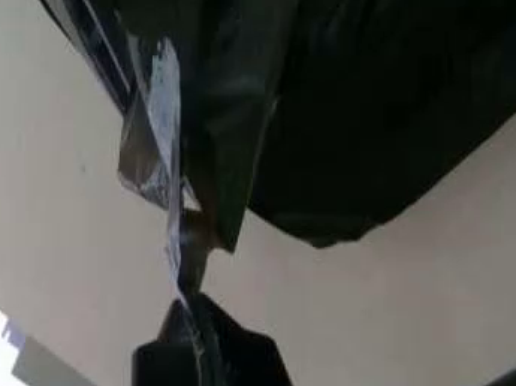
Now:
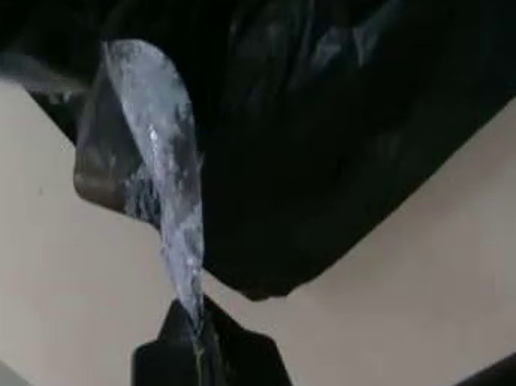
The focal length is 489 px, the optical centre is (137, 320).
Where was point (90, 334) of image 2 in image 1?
[138, 316]
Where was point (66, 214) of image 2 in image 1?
[111, 191]
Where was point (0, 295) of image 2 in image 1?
[44, 281]
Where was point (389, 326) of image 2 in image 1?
[471, 287]
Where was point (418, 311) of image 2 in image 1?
[505, 269]
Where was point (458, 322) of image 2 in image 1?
out of view
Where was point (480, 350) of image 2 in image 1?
out of view
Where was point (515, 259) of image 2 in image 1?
out of view
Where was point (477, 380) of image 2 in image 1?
out of view
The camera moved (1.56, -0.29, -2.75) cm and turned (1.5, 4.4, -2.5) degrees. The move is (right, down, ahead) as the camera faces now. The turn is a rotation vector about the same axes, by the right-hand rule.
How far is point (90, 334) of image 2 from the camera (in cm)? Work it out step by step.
Match in image 1: (138, 316)
Lens distortion: small
Corrected for the turn = (138, 316) rotated by (-1.5, -4.4, 2.5) degrees = (100, 328)
Parallax in x = 100 - 90 = 10 px
Pixels from centre = 100 - 137 = -37 px
Depth = (focal length · move right - pixels from centre · move ahead) / parallax = (489 · 1.56 - (-37) · (-2.75)) / 10 = (762.84 - 101.75) / 10 = 661.09 / 10 = 66.1 cm
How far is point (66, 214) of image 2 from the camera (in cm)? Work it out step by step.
Match in image 1: (111, 191)
Lens distortion: small, but non-square pixels can throw off triangulation
Depth ≈ 55.0 cm
